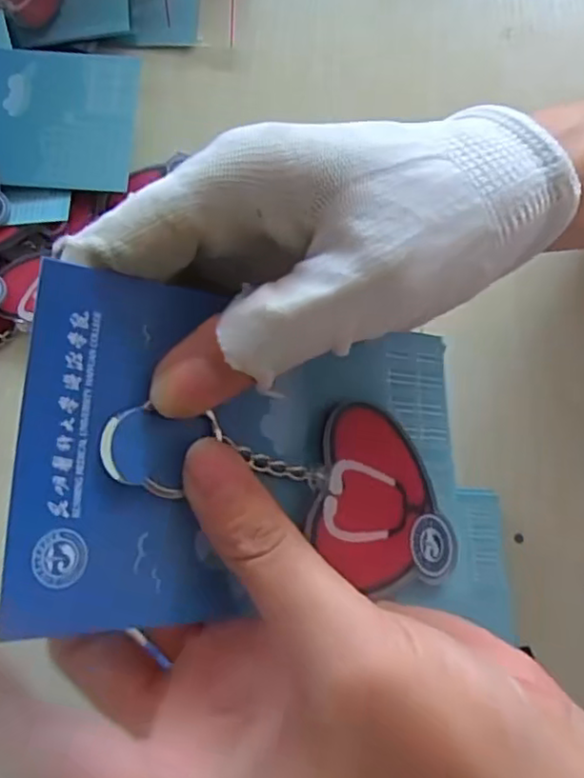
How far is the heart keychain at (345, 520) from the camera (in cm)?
17.0
